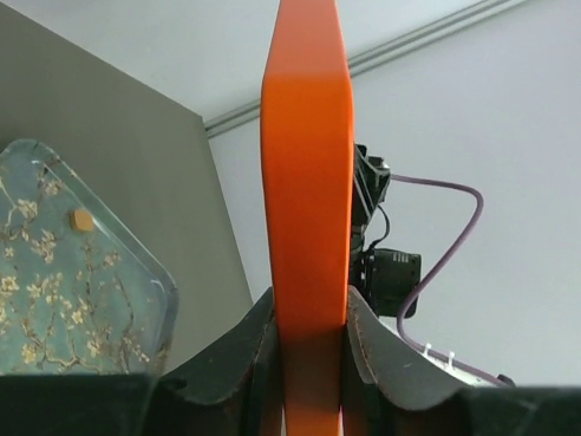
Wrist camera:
Q1. How far does the camera sit from pixel column 395, row 162 in millimetres?
A1. Depth: 945 millimeters.

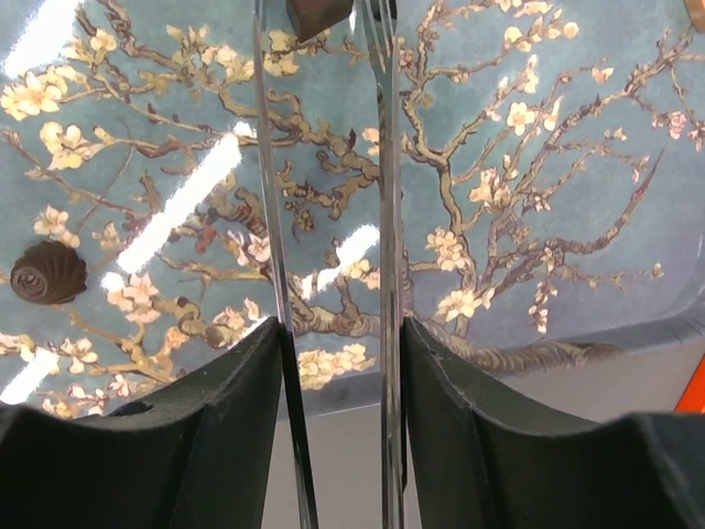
Q2. How far does the camera sit from pixel column 690, row 204 in millimetres?
A2. Depth: 257 millimeters.

